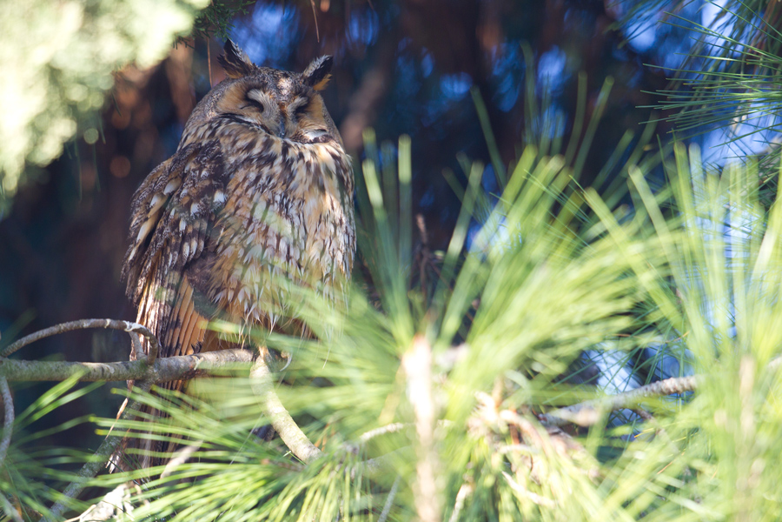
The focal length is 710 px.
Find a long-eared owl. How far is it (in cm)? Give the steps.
Position in the image: (241, 210)
Edges: (140, 461), (321, 57)
Size in the image = sqrt((321 - 140)^2 + (461 - 57)^2) = 443 px
True size: about 34.0 cm
Depth = focal length * true size / size in the image = 710 * 34.0 / 443 = 54.5 cm
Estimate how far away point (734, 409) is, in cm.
25.7
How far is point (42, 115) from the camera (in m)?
0.385
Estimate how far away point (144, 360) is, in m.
0.403
